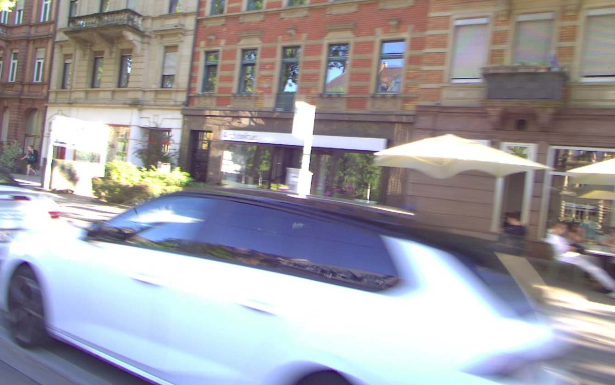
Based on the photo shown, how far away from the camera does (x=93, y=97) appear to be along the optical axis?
25531 mm

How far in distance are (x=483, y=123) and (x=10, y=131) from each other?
29489mm

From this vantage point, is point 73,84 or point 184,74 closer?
point 184,74

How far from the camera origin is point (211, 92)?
21.5 m

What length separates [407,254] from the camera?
226 cm

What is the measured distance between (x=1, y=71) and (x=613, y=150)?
35.4 metres

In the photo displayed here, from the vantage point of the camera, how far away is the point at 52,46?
28.0 meters

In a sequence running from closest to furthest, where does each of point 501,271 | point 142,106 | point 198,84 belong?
point 501,271, point 198,84, point 142,106

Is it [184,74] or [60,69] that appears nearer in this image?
[184,74]

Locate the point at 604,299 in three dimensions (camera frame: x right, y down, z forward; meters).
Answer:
(5.36, 1.86, 8.18)

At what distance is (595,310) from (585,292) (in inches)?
65.6

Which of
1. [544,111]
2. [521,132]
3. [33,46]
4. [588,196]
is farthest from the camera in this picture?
[33,46]

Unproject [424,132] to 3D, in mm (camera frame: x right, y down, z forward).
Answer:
(4049, -2011, 15704)

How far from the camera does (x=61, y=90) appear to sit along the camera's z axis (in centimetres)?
2717

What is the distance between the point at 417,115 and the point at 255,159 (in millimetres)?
9920

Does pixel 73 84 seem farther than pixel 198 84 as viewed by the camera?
Yes

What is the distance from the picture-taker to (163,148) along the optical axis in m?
20.9

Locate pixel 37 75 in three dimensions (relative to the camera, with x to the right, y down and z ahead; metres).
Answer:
(-17.79, -7.40, 29.65)

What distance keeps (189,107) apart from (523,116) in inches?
580

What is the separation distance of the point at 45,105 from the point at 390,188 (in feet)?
75.3

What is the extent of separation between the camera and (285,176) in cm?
1889

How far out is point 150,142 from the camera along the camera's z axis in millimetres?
24094

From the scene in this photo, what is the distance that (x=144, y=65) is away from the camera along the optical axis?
2332 cm
